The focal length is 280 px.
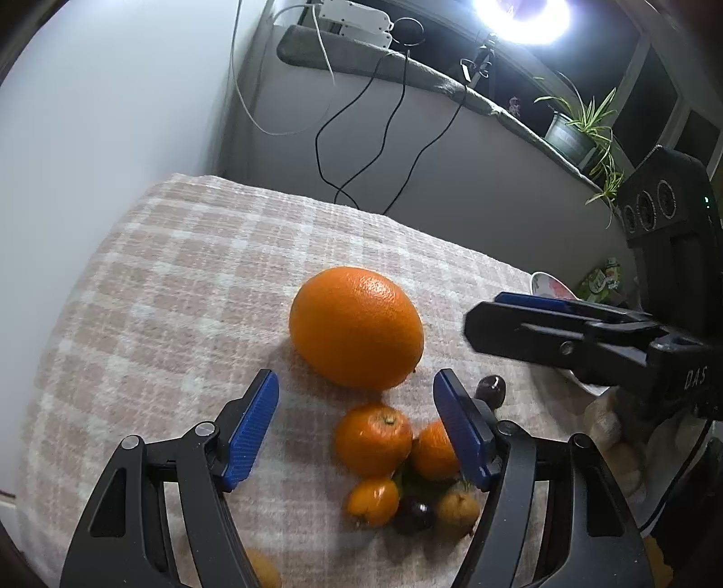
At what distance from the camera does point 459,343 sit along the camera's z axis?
0.717 feet

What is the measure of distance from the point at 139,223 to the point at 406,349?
230 millimetres

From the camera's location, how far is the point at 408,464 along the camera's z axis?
0.132 metres

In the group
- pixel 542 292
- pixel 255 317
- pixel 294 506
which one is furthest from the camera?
pixel 542 292

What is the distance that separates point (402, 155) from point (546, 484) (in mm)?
552

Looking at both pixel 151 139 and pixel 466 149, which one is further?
pixel 466 149

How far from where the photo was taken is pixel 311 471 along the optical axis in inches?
4.76

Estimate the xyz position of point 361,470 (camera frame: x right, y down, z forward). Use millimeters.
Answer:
(3, 83, 118)

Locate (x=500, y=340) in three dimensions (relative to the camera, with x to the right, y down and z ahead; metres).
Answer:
(0.050, 0.014, 0.088)

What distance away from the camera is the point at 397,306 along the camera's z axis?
0.449 ft

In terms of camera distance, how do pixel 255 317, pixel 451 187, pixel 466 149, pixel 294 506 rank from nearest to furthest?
1. pixel 294 506
2. pixel 255 317
3. pixel 466 149
4. pixel 451 187

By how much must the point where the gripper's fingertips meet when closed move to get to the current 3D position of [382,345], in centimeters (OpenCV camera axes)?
(1.3, -1.3, 0.0)

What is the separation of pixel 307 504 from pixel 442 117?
1.888 feet

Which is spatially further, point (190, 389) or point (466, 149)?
point (466, 149)

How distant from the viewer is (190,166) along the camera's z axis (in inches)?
12.39

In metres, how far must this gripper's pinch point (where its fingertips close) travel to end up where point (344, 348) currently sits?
0.013

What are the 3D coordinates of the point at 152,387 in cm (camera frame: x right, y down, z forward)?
(-11.0, 4.7, 11.5)

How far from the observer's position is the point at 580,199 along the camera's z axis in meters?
0.546

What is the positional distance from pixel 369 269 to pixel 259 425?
0.171 meters

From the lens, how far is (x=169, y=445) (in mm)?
64

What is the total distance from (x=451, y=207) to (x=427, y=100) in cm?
25.8

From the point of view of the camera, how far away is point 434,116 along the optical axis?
422 mm

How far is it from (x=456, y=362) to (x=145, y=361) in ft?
0.705

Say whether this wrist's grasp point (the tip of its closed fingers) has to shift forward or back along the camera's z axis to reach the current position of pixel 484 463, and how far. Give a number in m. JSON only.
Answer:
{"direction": "back", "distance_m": 0.067}

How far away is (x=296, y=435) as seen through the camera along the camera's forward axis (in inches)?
5.17

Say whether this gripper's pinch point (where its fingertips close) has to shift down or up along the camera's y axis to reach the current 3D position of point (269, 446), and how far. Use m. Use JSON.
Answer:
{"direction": "down", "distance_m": 0.039}
